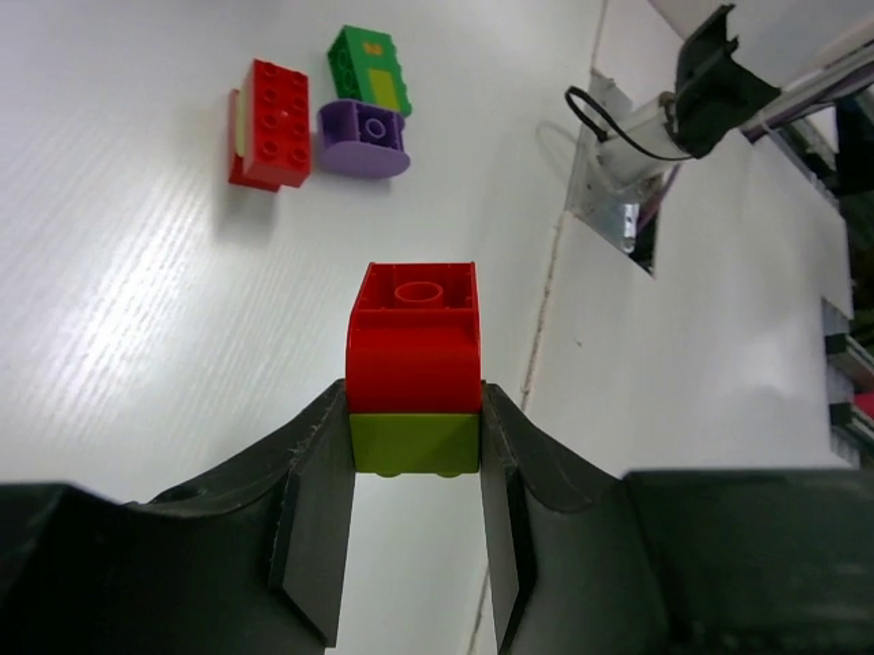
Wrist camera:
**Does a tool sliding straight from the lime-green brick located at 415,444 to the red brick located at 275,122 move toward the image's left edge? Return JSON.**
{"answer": "yes"}

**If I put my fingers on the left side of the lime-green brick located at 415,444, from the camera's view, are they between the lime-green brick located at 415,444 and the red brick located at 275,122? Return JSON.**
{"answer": "yes"}

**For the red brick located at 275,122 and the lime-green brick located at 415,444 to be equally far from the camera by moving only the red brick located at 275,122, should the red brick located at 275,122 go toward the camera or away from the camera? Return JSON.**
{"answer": "toward the camera"}

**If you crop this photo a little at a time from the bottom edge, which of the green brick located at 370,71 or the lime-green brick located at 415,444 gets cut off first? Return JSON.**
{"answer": "the lime-green brick"}

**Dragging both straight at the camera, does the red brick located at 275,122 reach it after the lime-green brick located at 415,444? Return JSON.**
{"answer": "yes"}

